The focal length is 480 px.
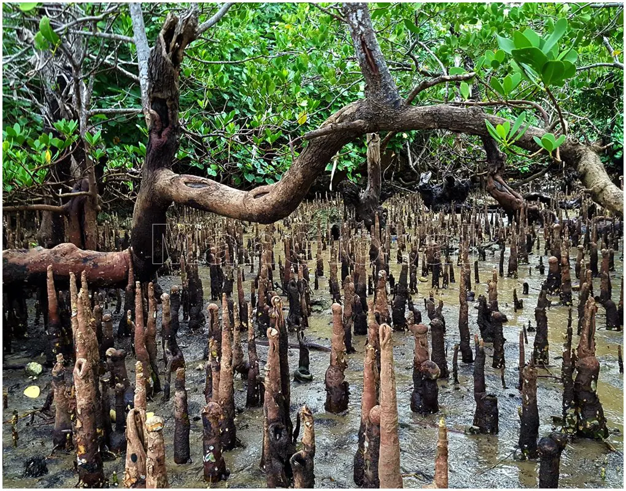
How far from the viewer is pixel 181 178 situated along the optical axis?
13.1ft

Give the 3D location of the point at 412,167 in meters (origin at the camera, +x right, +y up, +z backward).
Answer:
(2.08, 1.63, -9.93)

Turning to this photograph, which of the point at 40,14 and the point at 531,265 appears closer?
the point at 40,14

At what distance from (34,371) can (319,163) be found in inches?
95.4

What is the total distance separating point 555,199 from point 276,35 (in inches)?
233

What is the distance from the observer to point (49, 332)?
3.34 metres

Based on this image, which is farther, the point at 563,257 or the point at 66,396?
the point at 563,257

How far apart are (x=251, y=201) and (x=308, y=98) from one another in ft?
7.90

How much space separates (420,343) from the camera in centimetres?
265

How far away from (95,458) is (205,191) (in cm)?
224

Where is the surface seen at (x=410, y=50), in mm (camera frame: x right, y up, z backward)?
(804, 1601, -3916)

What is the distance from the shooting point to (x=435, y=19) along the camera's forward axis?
5.21m

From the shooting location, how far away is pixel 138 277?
4.34m

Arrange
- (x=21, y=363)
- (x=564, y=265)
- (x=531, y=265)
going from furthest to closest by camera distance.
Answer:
1. (x=531, y=265)
2. (x=564, y=265)
3. (x=21, y=363)

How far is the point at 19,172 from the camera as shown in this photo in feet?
11.3

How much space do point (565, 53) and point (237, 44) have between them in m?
4.38

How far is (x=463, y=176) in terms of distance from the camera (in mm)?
11828

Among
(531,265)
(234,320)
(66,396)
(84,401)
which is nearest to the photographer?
(84,401)

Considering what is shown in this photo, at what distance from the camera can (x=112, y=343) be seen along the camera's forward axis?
3.17m

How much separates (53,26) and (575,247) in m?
6.83

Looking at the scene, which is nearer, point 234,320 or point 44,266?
point 234,320

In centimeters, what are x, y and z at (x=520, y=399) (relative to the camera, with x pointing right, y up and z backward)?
(121, -90, -278)

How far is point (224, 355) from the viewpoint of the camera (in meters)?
2.32
